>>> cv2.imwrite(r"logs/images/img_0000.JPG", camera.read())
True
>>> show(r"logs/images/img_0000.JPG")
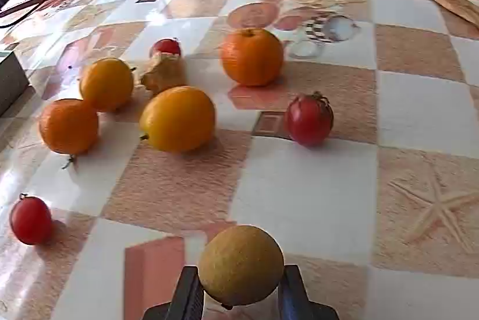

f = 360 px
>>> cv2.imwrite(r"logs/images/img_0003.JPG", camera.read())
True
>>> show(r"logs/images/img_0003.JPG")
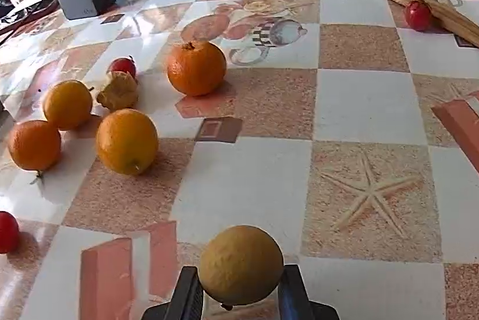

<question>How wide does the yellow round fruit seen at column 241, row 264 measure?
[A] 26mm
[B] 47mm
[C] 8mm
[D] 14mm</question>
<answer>A</answer>
